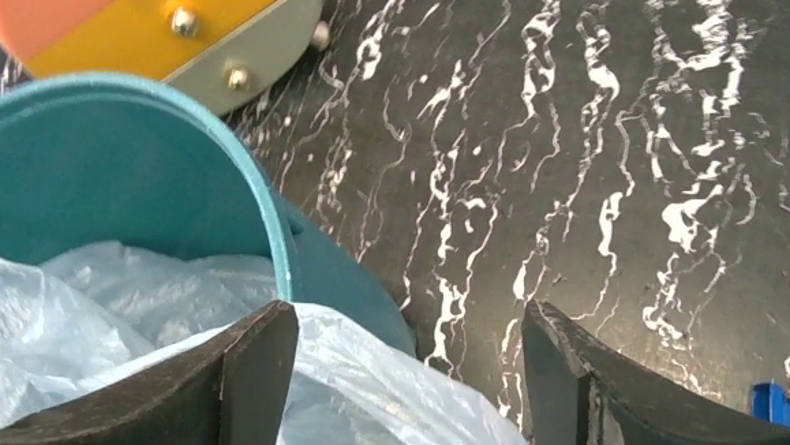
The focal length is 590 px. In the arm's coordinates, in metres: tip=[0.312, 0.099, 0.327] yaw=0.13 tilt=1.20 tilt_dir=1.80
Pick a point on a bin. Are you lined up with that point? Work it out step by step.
Bin: pixel (88, 159)
Where the gripper would land if lowered straight down: (531, 394)
Gap right in the picture ≈ -0.200 m
Gap up in the picture ≈ 0.110 m
Picture right, in the arm's axes = (cos(yaw), sin(yaw)) = (cos(0.13), sin(0.13)) = (0.992, 0.130)
Picture up, in the arm's axes = (-sin(yaw), cos(yaw)) = (-0.130, 0.992)
Move = gap right × picture right + gap up × picture up = -0.200 × (0.992, 0.130) + 0.110 × (-0.130, 0.992) = (-0.213, 0.083) m
Goal = tip + move = (0.312, 0.099) + (-0.213, 0.083) = (0.099, 0.182) m
Length of the move = √((-0.213)² + 0.083²) = 0.229 m
Lined up (within 0.02 m)? 0.229 ≥ 0.02, so no
